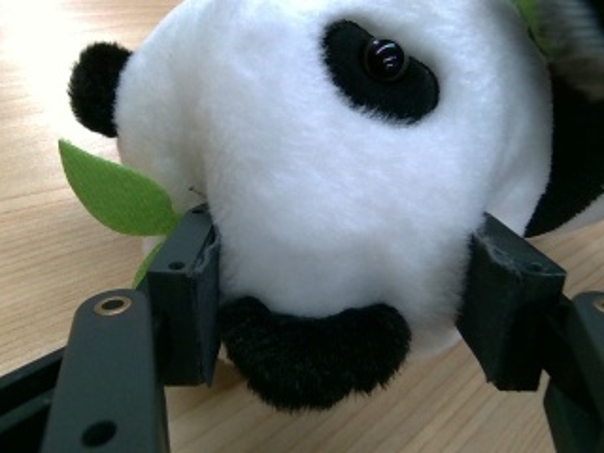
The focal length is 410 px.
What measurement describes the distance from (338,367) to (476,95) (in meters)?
0.064

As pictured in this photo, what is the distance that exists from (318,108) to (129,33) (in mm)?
222

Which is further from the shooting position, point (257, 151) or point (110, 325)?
point (257, 151)

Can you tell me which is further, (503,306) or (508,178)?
(508,178)

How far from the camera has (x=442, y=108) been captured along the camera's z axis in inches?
3.48

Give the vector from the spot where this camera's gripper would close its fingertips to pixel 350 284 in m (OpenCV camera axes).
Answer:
(0.002, 0.009, -0.032)

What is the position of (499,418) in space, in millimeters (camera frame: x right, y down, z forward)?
(70, 68, 146)

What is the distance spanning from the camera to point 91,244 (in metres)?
0.150

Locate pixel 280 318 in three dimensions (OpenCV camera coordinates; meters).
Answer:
(-0.004, 0.018, 0.081)

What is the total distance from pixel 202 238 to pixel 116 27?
0.775 feet

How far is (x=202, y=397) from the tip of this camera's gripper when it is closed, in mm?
65

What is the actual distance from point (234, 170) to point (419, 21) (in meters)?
0.047

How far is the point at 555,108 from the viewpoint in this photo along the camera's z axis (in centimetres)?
10.6

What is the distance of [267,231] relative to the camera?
0.253 feet

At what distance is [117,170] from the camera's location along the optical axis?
9.8cm

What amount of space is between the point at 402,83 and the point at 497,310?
0.047 meters

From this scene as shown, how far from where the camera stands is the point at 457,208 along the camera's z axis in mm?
80

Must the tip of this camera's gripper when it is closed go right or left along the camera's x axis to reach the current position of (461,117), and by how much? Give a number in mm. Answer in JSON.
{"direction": "right", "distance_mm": 27}

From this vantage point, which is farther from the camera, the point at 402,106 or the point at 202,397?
the point at 202,397

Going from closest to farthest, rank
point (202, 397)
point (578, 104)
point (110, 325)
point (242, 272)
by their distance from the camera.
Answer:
point (110, 325)
point (242, 272)
point (578, 104)
point (202, 397)

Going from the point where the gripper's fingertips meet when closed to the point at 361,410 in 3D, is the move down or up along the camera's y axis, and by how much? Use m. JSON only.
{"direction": "down", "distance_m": 0.059}

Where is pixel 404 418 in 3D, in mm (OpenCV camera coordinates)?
(34, 64, 138)

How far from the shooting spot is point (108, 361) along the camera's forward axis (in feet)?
0.178

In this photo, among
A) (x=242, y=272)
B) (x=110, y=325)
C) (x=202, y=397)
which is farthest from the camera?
(x=202, y=397)

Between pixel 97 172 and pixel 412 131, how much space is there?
75mm

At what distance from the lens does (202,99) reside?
0.092 meters

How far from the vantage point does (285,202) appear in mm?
82
